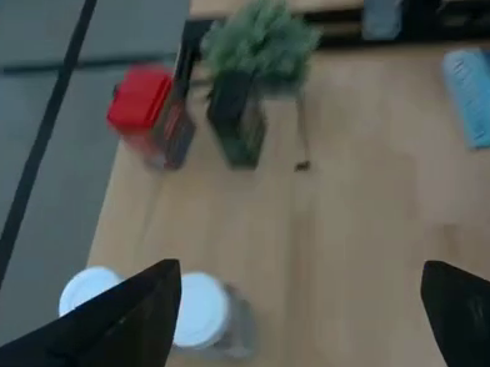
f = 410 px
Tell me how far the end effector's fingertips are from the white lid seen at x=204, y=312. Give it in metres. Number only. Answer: 0.145
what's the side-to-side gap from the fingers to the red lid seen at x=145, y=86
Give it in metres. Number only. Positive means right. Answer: -0.120
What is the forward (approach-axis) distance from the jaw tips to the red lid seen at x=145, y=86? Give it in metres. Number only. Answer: 0.281
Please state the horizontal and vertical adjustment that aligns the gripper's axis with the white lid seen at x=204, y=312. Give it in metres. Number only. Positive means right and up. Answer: (-0.048, -0.084)
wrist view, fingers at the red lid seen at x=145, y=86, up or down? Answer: up
